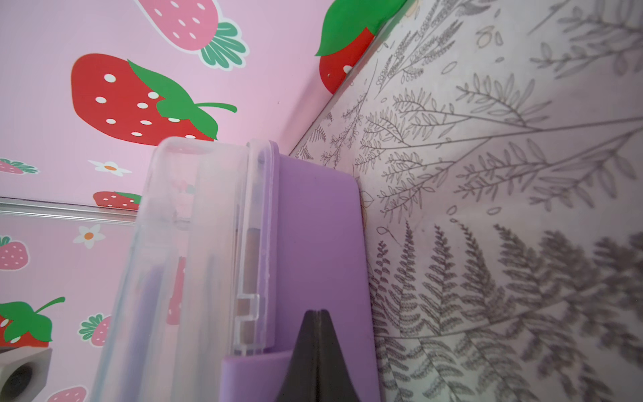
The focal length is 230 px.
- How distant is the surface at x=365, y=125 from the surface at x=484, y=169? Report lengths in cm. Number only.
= 9.6
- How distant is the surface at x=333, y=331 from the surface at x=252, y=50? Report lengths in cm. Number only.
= 23.9
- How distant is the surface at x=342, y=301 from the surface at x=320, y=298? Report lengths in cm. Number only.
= 1.5
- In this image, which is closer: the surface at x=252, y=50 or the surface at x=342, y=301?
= surface at x=342, y=301
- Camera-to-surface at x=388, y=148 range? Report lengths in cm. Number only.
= 14.8
